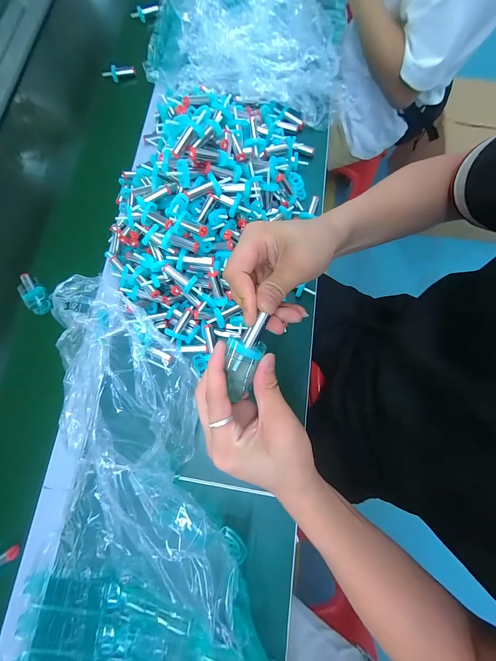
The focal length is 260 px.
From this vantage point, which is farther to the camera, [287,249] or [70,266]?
[70,266]

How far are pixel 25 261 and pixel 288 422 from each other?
0.88m

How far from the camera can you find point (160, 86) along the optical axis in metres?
0.44

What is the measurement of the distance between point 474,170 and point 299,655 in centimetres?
74.4

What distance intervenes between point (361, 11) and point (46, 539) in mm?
969

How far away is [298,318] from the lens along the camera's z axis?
23.3cm

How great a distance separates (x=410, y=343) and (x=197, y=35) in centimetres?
58.5

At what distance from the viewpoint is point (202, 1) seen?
36.1 cm

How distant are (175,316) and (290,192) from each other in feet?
0.86

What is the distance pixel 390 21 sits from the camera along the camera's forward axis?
0.44m

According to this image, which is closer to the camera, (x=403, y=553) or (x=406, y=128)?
(x=403, y=553)

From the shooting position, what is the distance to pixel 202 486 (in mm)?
358

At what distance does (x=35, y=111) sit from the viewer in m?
0.57

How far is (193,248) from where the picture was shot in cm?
32.3

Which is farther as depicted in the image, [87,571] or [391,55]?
[391,55]

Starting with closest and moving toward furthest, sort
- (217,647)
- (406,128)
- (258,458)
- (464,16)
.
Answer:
1. (258,458)
2. (217,647)
3. (464,16)
4. (406,128)

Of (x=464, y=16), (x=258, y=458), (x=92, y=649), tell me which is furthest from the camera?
(x=464, y=16)

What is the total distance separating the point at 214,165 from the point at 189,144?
0.132 feet

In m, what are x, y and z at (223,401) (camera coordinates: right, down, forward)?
(-0.020, 0.055, 0.211)

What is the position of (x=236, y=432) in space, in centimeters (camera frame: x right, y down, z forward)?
(-1.0, 7.8, 20.8)

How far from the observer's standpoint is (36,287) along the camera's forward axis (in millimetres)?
392

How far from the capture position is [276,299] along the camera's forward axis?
0.22 metres

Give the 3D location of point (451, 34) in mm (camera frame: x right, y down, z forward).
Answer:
(316, -463, 387)
